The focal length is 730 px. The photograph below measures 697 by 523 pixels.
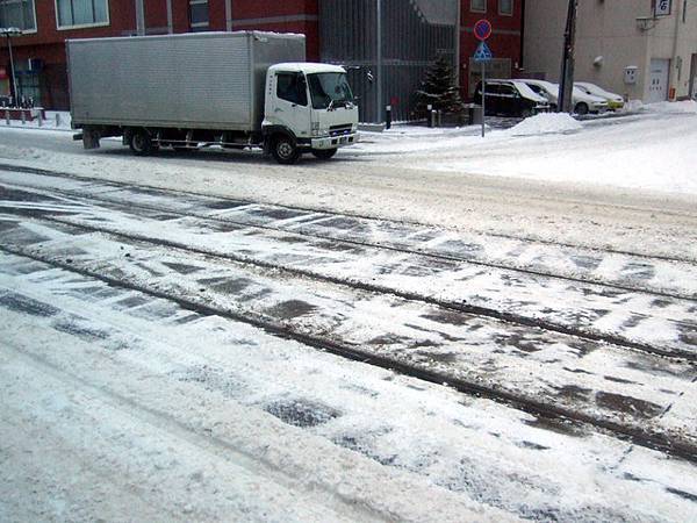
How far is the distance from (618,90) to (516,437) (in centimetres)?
3796

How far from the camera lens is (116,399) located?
4.92 meters

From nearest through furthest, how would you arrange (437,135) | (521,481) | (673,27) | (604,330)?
(521,481) < (604,330) < (437,135) < (673,27)

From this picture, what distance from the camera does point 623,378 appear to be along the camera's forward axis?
5.28 meters

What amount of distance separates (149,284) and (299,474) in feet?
13.5

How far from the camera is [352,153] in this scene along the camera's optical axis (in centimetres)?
2083

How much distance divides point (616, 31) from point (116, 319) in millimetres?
37475

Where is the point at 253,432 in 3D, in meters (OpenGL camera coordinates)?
(-0.58, -1.04, -4.47)

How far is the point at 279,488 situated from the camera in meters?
3.88

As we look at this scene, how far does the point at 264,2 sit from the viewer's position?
3120 cm

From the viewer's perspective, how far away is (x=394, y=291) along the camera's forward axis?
733cm

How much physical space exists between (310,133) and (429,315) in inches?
468

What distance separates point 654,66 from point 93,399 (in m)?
40.2

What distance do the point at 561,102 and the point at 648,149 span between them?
9.86 meters

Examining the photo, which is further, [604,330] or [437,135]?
[437,135]

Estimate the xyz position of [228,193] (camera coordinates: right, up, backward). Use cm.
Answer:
(-219, 124, -1334)

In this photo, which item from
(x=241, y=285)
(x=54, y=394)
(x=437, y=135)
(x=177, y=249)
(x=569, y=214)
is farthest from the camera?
(x=437, y=135)

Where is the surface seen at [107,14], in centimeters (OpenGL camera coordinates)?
(-1332, 1364, -4053)

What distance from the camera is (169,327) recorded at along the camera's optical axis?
6.29m

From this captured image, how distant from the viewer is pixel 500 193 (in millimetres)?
13211

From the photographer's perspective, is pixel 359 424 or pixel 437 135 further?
pixel 437 135

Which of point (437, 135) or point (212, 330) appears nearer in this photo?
point (212, 330)

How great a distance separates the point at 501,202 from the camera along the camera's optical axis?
40.0ft
